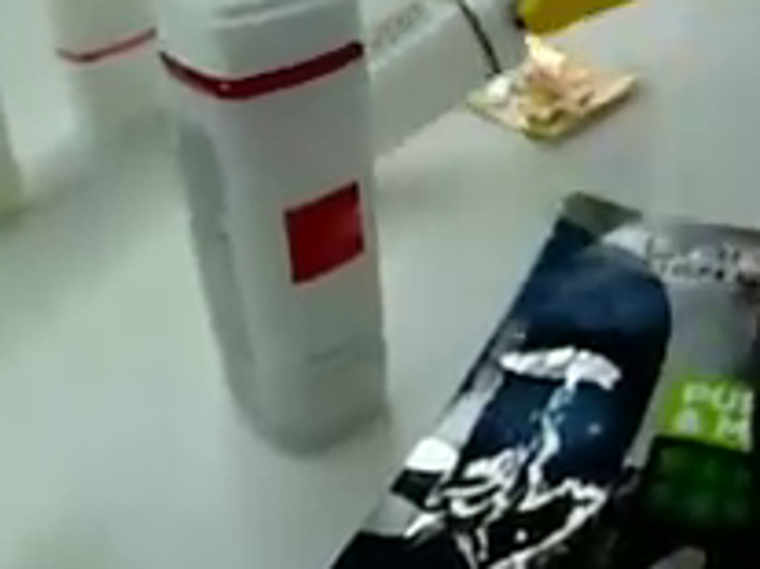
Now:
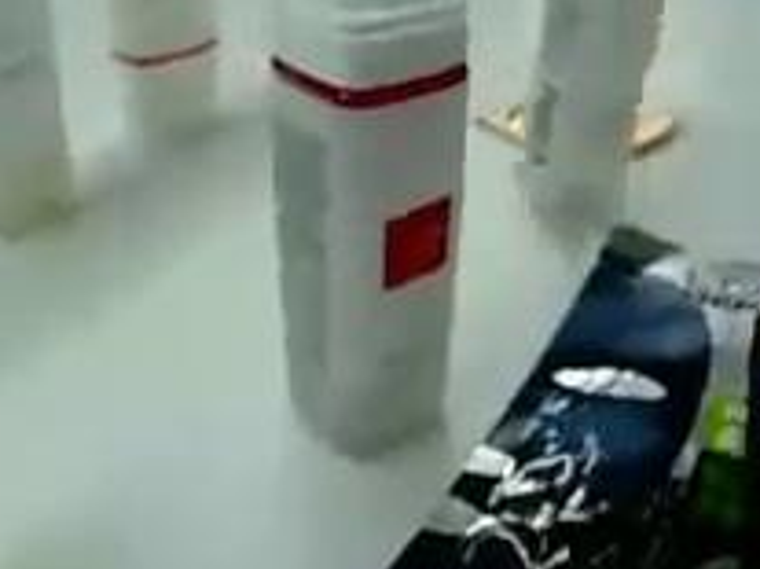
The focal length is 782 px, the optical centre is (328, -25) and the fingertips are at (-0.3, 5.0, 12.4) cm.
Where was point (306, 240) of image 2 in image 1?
[215, 235]
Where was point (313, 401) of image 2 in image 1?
[251, 399]
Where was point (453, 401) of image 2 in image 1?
[397, 393]
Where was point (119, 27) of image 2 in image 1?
[59, 23]
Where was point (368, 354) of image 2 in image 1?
[291, 349]
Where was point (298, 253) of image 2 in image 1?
[210, 249]
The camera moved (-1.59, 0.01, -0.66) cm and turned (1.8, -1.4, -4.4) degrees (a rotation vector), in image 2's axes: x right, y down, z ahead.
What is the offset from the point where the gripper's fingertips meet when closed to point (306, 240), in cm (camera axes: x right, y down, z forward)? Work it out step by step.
In image 1: (215, 235)
Lens distortion: small
Corrected for the turn = (215, 235) rotated by (-1.8, 1.4, 4.4) degrees = (213, 253)
Shift in x = 213 − 306 = -93 px
Pixels from centre = 213 − 328 = -115 px
Depth = (focal length × move right − pixels from centre × move ahead) ÷ shift = (782 × (-1.59) − (-115) × (-0.66)) ÷ (-93) = (-1243.38 − 75.9) ÷ (-93) = -1319.28 ÷ (-93) = 14.2 cm
Right of the camera ≈ -0.4 cm
Down from the camera ≈ 5.0 cm
From the fingertips = (right, down, depth) − fingertips = (-0.4, 5.0, 14.2) − (-0.3, 5.0, 12.4) = (-0.1, 0.0, 1.8) cm
Would closing now pinch that exact spot? no
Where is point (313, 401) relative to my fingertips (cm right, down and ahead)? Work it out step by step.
In image 1: (251, 399)
Lens distortion: too large to triangulate
Depth by eye ≈ 14.4 cm
Right of the camera ≈ -0.3 cm
Down from the camera ≈ 8.8 cm
From the fingertips = (right, down, depth) − fingertips = (-0.3, 8.8, 14.4) − (-0.3, 5.0, 12.4) = (0.0, 3.8, 2.0) cm
Would closing now pinch that exact spot? no
